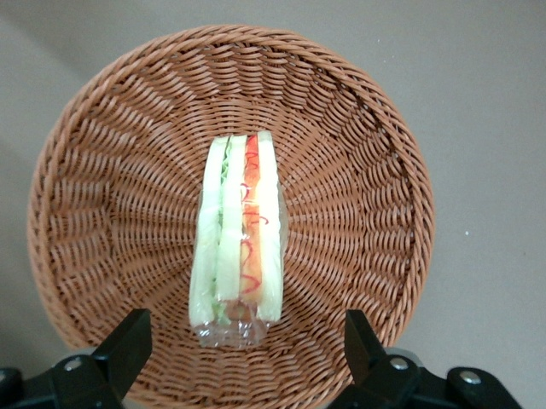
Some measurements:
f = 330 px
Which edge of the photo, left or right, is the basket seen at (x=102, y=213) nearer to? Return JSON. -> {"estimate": "left"}
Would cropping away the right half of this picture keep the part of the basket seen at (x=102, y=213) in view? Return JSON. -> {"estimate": "yes"}
